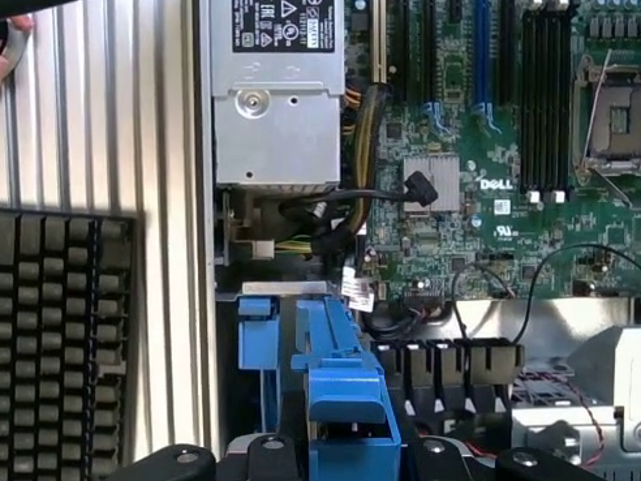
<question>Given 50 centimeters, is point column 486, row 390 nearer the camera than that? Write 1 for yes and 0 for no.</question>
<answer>1</answer>
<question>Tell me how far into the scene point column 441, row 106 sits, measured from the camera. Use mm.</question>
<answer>416 millimeters</answer>
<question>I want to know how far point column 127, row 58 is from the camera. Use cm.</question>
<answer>41.6 centimeters</answer>
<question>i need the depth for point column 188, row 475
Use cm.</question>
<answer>9.8 centimeters</answer>
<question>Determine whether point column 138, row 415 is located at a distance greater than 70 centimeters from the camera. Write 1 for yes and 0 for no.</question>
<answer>0</answer>
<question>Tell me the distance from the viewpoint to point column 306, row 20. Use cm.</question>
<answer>25.9 centimeters</answer>
